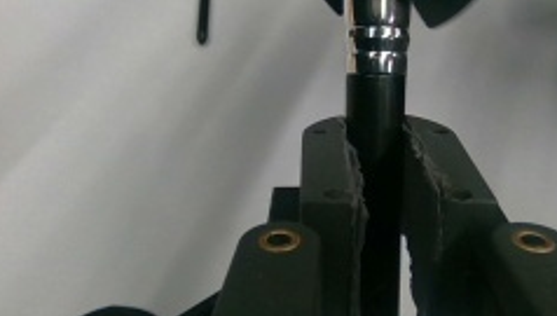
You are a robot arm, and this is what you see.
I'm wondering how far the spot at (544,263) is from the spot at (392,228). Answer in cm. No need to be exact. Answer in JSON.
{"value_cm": 3}
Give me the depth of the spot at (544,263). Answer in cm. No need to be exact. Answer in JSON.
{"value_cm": 6}
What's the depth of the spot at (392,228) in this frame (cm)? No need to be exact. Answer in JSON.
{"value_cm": 9}
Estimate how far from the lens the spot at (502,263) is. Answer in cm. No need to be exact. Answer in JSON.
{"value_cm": 6}
